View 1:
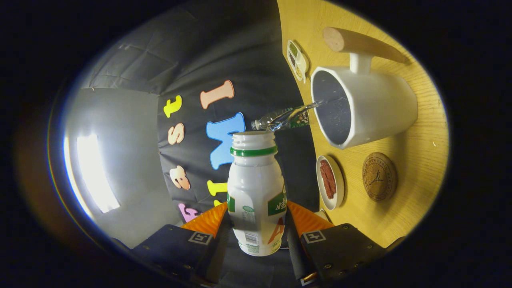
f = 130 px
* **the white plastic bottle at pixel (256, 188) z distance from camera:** 9.3 cm
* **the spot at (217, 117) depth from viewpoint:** 79.2 cm
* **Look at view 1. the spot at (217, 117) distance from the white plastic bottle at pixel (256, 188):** 79.4 cm
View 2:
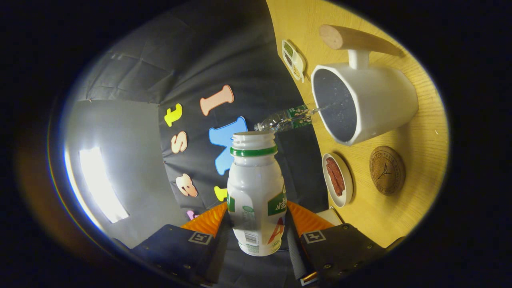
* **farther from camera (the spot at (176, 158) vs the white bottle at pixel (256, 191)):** The spot at (176, 158)
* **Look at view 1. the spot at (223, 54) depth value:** 67.1 cm
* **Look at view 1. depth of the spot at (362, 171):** 19.7 cm
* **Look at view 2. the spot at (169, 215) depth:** 98.9 cm
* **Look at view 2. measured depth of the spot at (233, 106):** 78.1 cm
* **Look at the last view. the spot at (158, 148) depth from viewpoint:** 95.3 cm
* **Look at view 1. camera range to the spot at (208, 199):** 82.5 cm
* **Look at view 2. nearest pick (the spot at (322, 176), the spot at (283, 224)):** The spot at (283, 224)
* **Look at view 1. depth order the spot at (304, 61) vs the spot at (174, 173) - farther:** The spot at (174, 173)
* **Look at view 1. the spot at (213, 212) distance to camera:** 10.6 cm
